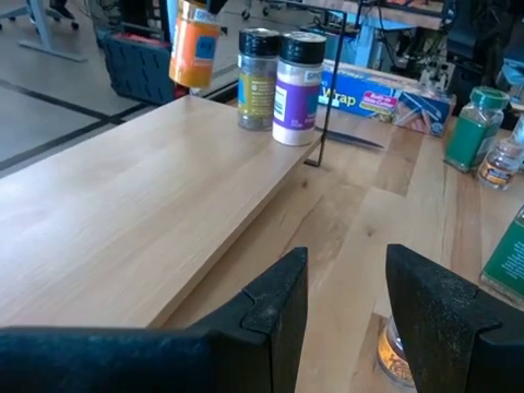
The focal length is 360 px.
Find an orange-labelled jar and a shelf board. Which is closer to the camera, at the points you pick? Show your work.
Orange-labelled jar: at (193, 44), depth ≈ 37.5 cm
Shelf board: at (123, 197), depth ≈ 28.6 cm
Depths: 28.6 < 37.5
Closer: shelf board
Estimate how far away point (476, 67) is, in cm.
60.1
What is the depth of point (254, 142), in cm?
38.8
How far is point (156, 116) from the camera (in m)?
0.41
